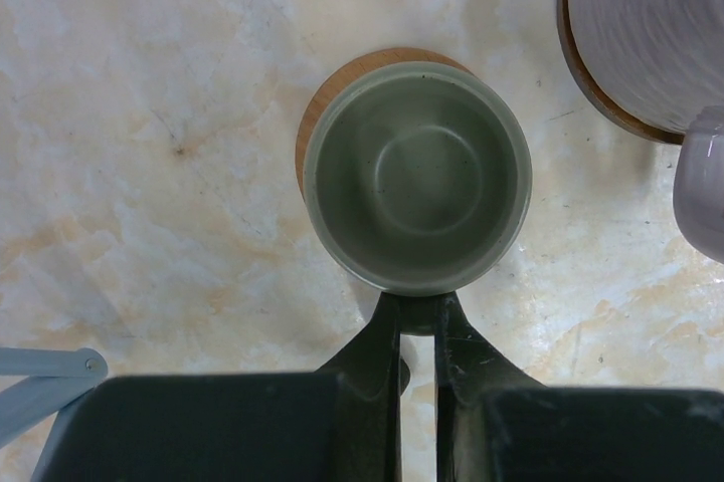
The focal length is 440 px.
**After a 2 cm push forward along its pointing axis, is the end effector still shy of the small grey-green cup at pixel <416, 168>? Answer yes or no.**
yes

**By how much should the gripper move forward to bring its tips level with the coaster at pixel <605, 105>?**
6 cm

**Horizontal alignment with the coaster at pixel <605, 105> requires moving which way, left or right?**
right

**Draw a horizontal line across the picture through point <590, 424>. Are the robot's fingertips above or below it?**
above

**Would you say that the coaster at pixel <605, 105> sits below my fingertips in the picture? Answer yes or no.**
no

